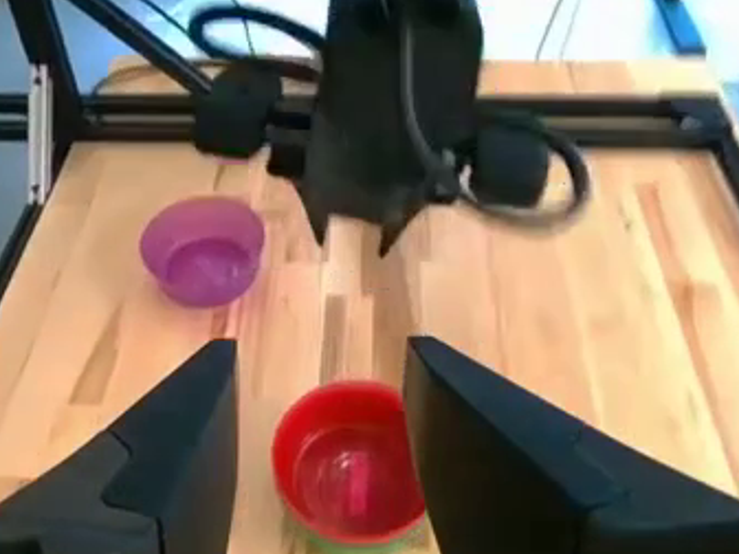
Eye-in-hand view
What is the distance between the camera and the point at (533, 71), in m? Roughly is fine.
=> The distance between the lens and the point at (533, 71) is 0.92 meters.
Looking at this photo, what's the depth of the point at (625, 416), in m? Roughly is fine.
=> The distance between the lens and the point at (625, 416) is 0.61 meters.
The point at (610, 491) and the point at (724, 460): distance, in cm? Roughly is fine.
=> From the point at (610, 491) to the point at (724, 460) it is 59 centimeters.
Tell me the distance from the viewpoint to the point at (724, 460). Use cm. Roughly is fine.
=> The range from the camera to the point at (724, 460) is 59 centimeters.
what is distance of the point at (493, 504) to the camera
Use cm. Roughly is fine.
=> In camera coordinates, the point at (493, 504) has a depth of 8 centimeters.
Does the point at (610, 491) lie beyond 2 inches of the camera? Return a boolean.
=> True
